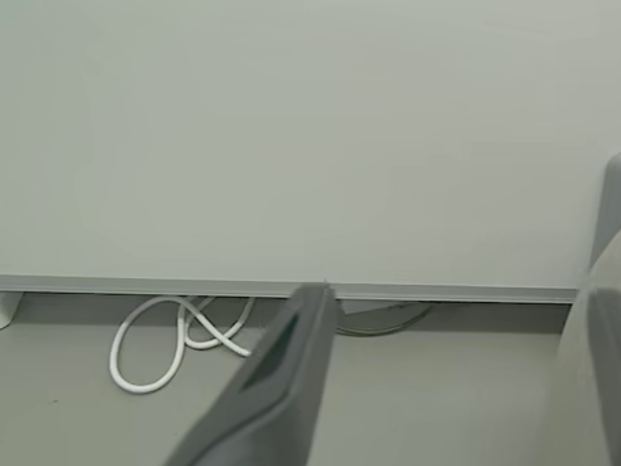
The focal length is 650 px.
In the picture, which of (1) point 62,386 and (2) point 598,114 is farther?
(1) point 62,386

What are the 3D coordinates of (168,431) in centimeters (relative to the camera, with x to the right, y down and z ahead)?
(-13.3, 19.1, 64.8)

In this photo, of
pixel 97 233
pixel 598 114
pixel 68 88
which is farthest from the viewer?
pixel 97 233

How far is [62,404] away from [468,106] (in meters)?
0.49

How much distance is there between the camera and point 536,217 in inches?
24.10

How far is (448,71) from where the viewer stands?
0.56 meters

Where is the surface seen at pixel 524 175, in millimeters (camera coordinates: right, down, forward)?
(200, -56, 591)

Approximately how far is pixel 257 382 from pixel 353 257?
588 mm

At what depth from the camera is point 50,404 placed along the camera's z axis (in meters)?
0.70

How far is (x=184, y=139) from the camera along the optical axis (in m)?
0.64

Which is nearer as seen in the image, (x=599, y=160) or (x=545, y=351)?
(x=599, y=160)

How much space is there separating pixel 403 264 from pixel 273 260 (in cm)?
13.4

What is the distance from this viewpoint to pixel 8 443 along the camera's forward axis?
66.1 centimetres

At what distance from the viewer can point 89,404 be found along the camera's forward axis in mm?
692

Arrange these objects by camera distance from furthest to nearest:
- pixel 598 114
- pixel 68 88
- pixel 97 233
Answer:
pixel 97 233 → pixel 68 88 → pixel 598 114

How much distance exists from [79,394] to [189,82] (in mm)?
336

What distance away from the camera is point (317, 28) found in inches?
22.14

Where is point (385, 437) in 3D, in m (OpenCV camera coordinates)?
(0.069, 0.198, 0.609)

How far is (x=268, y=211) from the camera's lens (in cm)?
66.5

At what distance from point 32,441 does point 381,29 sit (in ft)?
1.63

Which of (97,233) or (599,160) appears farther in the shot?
(97,233)

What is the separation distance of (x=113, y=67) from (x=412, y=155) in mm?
269

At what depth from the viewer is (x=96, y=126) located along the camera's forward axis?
65.0cm
